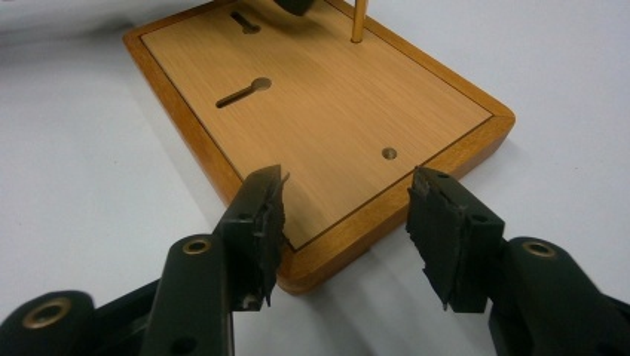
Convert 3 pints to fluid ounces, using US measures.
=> Three US pints equal 48 US fluid ounces.
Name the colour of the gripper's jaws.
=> Black or very dark grey
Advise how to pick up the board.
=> Grip it firmly by opposite edges and keep it level.
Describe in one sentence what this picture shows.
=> A robot gripper's two dark jaws are open near a flat wooden board with slots, a round hole and an upright peg, resting on a pale surface.
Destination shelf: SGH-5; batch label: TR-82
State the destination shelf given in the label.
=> The destination shelf is SGH-5.
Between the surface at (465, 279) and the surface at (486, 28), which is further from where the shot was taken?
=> the surface at (486, 28)
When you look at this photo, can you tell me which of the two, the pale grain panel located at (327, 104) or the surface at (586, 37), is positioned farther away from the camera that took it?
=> the surface at (586, 37)
